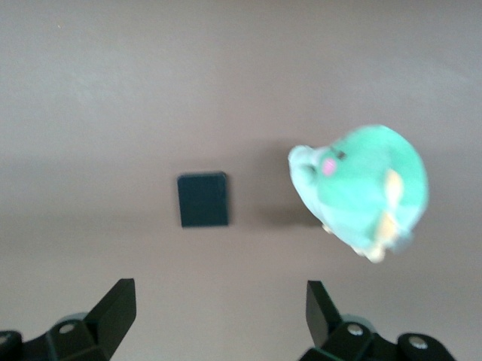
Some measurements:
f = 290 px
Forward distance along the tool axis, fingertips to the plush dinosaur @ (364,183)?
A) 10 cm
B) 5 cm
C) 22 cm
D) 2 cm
A
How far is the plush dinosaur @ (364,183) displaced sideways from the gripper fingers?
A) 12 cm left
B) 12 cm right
B
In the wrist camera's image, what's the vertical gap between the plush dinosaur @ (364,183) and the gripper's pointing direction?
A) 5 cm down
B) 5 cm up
B
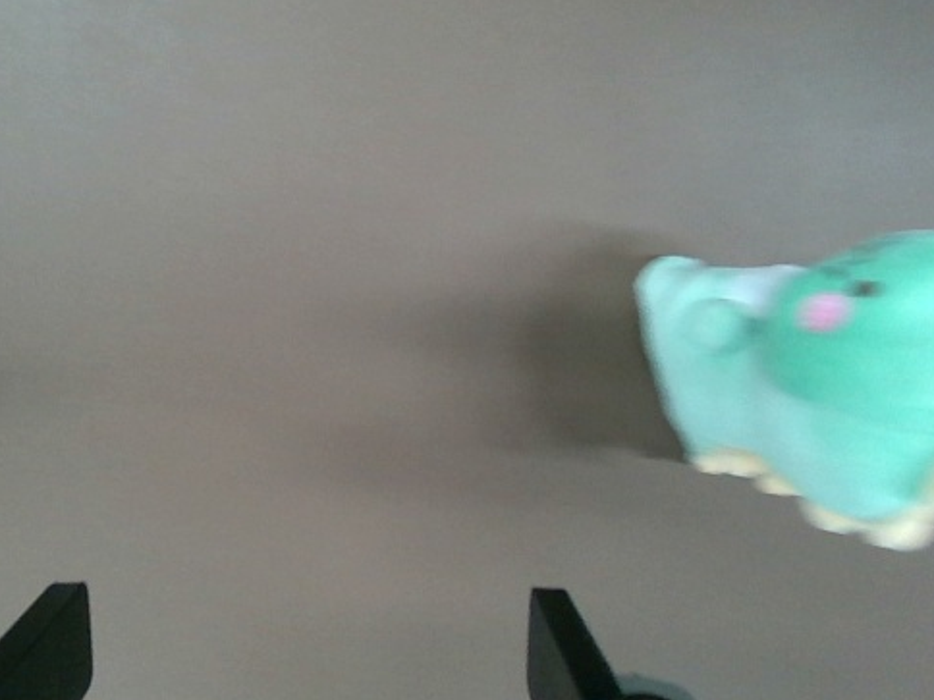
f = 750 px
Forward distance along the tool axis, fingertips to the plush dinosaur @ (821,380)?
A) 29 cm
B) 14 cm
B
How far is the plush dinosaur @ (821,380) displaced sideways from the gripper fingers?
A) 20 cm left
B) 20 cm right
B
